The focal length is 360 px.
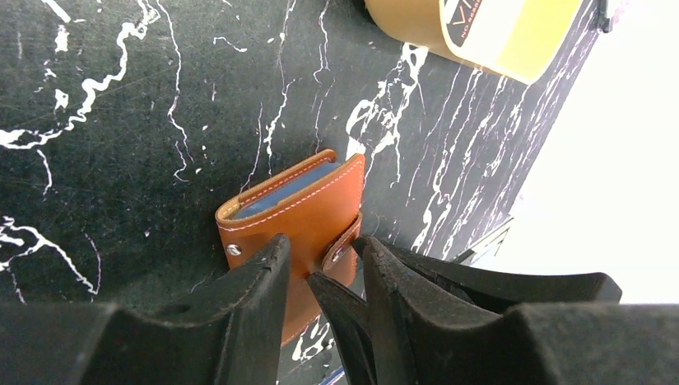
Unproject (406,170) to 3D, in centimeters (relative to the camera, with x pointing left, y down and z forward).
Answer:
(-4.9, -1.6, 26.3)

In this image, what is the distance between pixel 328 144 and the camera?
182 millimetres

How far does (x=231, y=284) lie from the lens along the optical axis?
0.088m

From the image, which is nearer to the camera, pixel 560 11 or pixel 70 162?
pixel 70 162

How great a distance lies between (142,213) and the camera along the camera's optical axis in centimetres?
12.3

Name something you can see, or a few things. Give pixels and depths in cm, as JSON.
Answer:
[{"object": "bluish credit card", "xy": [286, 190], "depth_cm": 16.1}, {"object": "card holder", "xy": [304, 218], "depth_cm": 16.2}]

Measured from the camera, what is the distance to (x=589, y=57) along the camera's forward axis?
566 mm

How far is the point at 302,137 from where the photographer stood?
0.543ft

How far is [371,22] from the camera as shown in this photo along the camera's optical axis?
164mm

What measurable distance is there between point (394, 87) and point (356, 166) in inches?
2.25

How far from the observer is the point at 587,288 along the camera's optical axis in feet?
0.444

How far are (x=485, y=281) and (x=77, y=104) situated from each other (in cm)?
16.6

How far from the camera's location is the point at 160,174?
121 mm

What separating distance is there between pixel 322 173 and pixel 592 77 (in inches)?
23.40

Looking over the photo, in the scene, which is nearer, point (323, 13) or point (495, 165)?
point (323, 13)

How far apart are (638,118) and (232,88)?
0.648m

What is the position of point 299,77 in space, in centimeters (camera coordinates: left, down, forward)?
(1.7, -4.7, 14.8)

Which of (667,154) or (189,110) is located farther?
(667,154)
